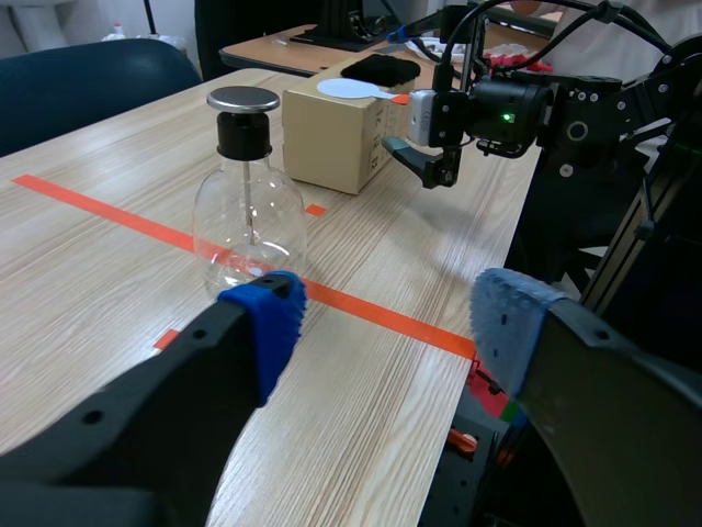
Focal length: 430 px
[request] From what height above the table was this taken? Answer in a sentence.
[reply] The camera is 10.0 in above the table.
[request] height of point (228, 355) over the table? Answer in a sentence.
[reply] Point (228, 355) is 6.9 in above the table.
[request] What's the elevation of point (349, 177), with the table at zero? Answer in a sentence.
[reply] Measured up from the table, point (349, 177) is at 0.9 in.
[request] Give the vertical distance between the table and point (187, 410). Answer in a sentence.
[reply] Relative to the table, the height of point (187, 410) is 7.0 in.
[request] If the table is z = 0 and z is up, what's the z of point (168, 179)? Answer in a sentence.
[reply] Point (168, 179) is 0.0 in above the table.
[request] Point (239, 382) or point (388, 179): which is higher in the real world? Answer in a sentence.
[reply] The one that's higher is point (239, 382).
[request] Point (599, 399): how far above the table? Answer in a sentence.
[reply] Measured up from the table, point (599, 399) is at 7.2 in.
